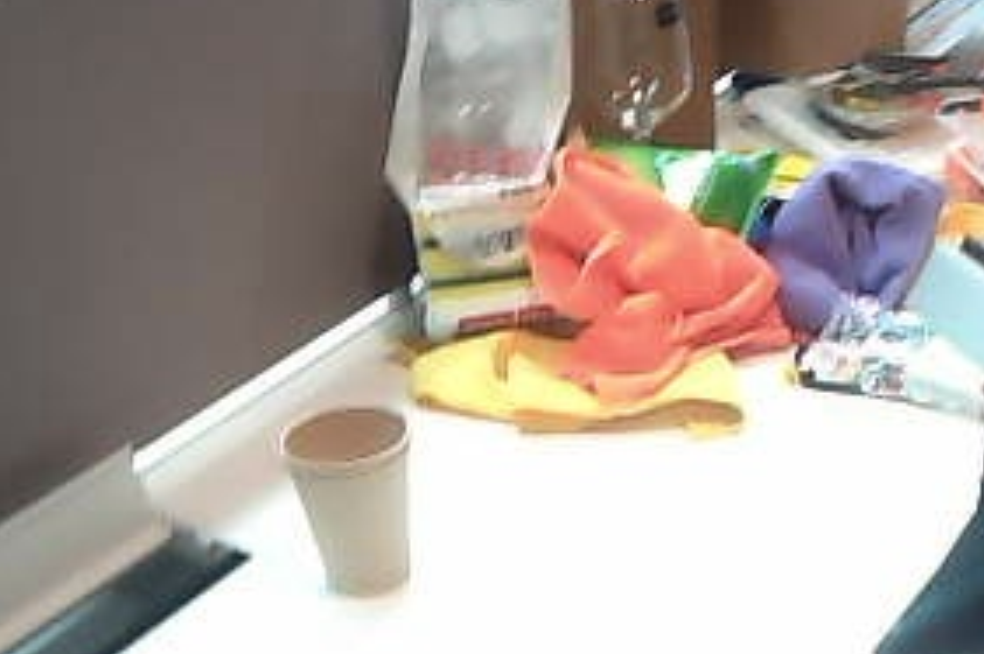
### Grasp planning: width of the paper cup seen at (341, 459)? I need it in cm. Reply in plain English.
The breadth of the paper cup seen at (341, 459) is about 5.8 centimetres.

